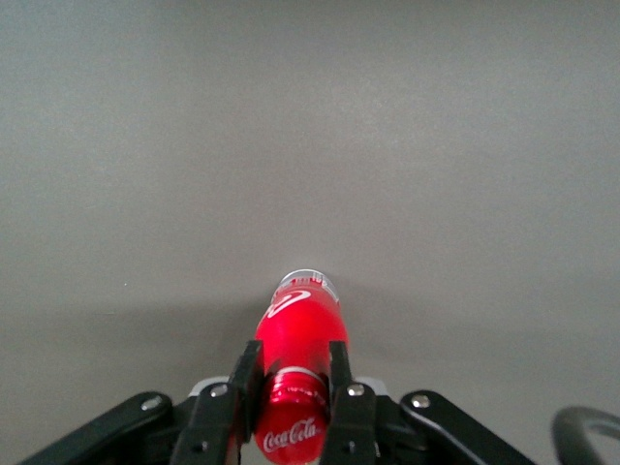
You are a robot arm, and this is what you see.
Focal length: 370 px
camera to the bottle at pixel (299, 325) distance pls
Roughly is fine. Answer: Somewhere near 7 inches.
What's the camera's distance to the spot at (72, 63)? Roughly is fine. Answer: Around 12 inches.
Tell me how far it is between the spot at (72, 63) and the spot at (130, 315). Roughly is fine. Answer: Around 8 inches.
